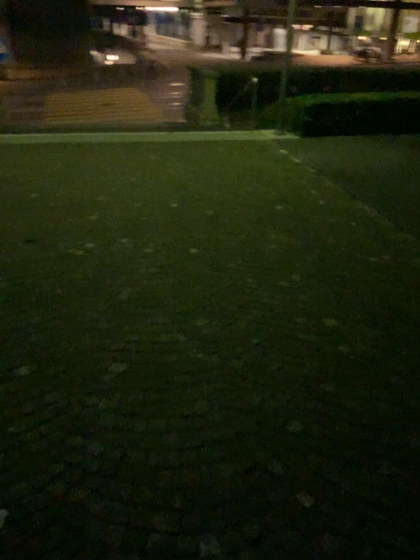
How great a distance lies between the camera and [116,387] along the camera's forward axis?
2.70m

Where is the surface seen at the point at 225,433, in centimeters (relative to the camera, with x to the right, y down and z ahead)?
(8, 83, 243)

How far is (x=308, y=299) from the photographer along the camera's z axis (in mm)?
3604

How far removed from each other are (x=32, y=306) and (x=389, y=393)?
246cm

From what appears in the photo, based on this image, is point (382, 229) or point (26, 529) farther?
point (382, 229)

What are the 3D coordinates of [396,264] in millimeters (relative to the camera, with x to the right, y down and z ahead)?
(1665, -82, 4180)

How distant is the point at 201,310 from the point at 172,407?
988 mm

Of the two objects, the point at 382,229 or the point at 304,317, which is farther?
the point at 382,229

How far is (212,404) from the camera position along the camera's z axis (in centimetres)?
262

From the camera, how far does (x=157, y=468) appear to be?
222 centimetres

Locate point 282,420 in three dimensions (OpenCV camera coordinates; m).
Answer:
(0.39, 0.79, 2.52)

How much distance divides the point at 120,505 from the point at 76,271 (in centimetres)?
224

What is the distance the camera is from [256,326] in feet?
10.8

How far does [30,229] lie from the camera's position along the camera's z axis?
4.67 m

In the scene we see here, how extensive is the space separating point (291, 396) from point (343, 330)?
799mm

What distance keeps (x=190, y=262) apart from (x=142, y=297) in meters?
0.71

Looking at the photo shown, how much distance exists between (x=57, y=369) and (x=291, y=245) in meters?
2.53

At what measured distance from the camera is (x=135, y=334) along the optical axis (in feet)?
10.3

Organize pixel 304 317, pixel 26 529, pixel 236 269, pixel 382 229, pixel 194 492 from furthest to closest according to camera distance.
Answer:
pixel 382 229
pixel 236 269
pixel 304 317
pixel 194 492
pixel 26 529

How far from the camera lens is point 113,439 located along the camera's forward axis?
236cm

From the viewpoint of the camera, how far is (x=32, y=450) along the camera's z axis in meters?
2.28

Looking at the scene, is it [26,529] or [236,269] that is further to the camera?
[236,269]

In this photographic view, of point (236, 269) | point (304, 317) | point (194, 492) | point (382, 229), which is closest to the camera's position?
point (194, 492)
